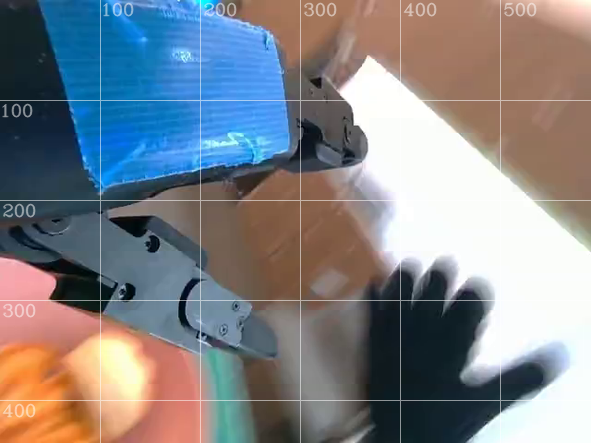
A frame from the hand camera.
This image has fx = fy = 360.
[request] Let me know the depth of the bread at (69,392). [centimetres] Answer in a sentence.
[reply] The z-distance from the camera to the bread at (69,392) is 26.8 cm.
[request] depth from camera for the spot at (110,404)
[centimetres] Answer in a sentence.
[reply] Along the camera's viewing axis, the spot at (110,404) is 28.5 cm out.
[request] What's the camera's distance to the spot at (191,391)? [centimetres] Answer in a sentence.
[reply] The distance between the lens and the spot at (191,391) is 30.0 cm.
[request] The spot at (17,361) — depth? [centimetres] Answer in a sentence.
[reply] In this image, the depth of the spot at (17,361) is roughly 25.0 cm.
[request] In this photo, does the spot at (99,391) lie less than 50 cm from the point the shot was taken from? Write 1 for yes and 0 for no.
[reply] 1
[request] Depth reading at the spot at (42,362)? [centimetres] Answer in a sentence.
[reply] The estimated depth of the spot at (42,362) from the camera is 26.4 cm.
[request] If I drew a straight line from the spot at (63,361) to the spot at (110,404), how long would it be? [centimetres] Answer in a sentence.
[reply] In the real scene, the spot at (63,361) and the spot at (110,404) are separated by 5.1 cm, point to point.
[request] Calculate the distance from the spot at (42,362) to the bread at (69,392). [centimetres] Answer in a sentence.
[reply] The actual distance between the spot at (42,362) and the bread at (69,392) is close to 3.0 cm.
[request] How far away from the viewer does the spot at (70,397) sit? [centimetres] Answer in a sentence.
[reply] From the viewpoint of this photo, the spot at (70,397) is 26.5 cm away.
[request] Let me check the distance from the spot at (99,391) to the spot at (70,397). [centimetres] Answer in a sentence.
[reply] The segment joining the spot at (99,391) and the spot at (70,397) has a length of 2.3 cm.
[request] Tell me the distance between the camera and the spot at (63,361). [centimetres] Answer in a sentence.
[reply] The estimated depth of the spot at (63,361) from the camera is 28.4 cm.
